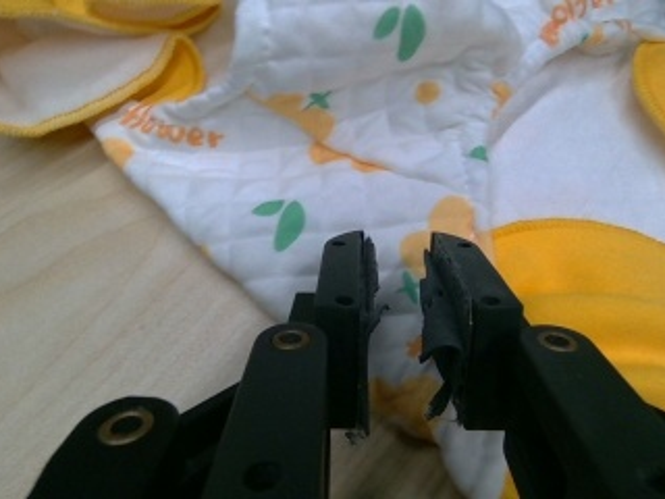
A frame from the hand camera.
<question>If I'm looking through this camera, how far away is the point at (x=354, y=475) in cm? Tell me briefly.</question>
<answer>Roughly 9.8 cm from the viewpoint.</answer>
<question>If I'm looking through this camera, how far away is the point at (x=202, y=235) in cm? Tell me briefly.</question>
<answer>Roughly 12.0 cm from the viewpoint.</answer>
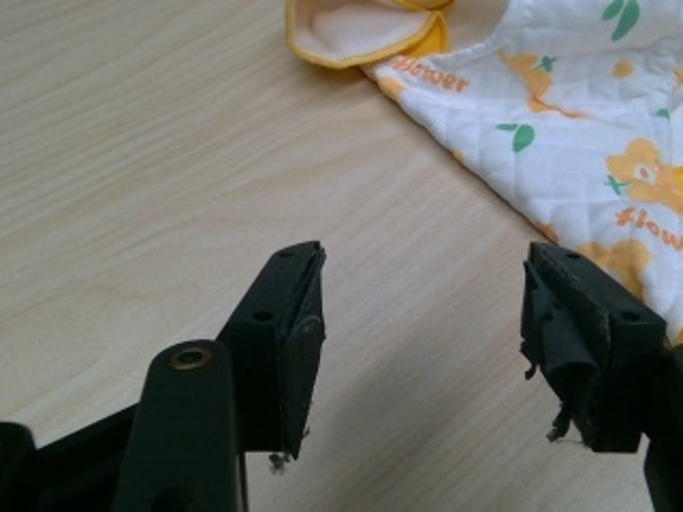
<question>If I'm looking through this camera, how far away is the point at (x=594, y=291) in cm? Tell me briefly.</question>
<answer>Roughly 7.5 cm from the viewpoint.</answer>
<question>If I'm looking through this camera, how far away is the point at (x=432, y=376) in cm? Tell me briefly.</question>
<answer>Roughly 12.8 cm from the viewpoint.</answer>
